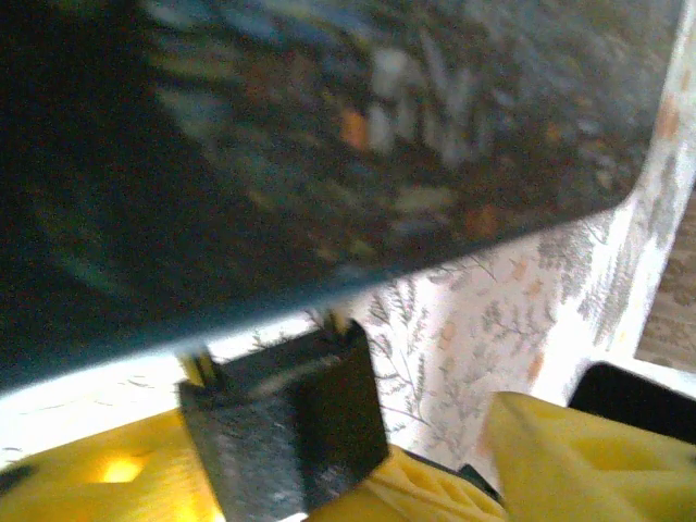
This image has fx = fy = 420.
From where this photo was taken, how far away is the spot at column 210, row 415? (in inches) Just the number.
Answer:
2.5
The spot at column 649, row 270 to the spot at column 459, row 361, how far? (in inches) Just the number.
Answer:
14.7
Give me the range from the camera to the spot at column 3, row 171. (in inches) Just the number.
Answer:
3.0
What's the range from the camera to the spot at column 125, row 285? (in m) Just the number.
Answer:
0.097
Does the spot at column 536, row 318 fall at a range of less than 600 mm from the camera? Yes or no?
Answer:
Yes
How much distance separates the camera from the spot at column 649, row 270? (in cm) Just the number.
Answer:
46.2
